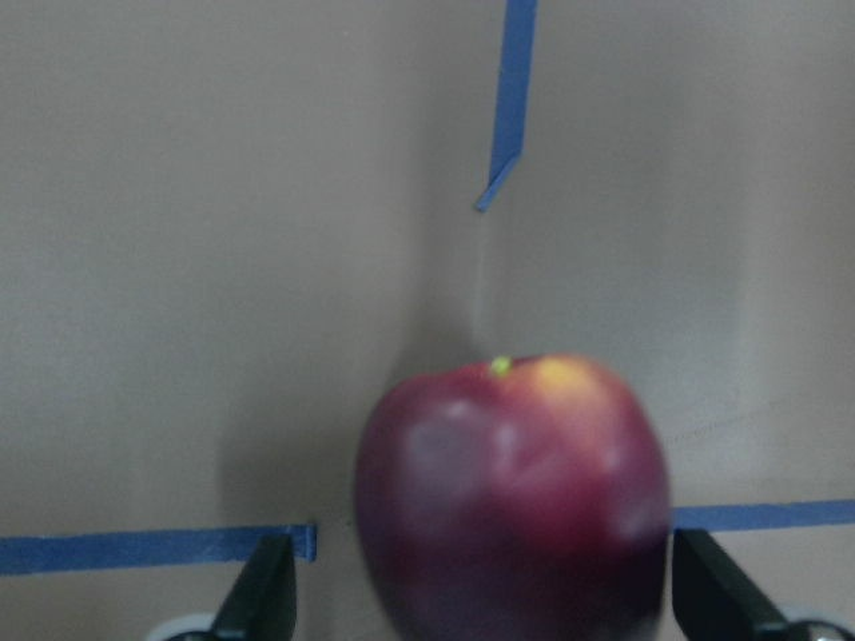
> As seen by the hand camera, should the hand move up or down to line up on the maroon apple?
As shown by the wrist cam, the gripper reaches the maroon apple in aim by moving up.
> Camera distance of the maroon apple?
The depth at the maroon apple is 15.4 centimeters.
